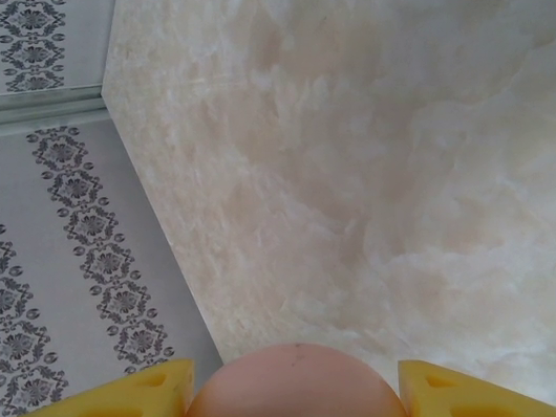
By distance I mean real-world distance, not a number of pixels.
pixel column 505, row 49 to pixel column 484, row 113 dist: 26 mm
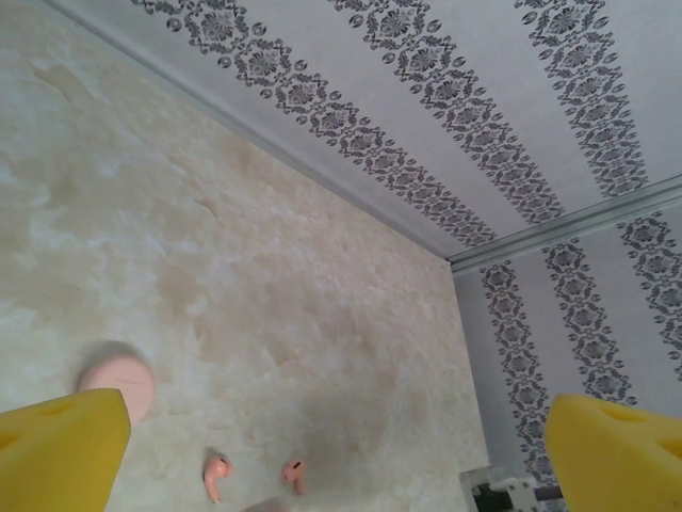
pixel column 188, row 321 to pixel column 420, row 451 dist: 386 mm
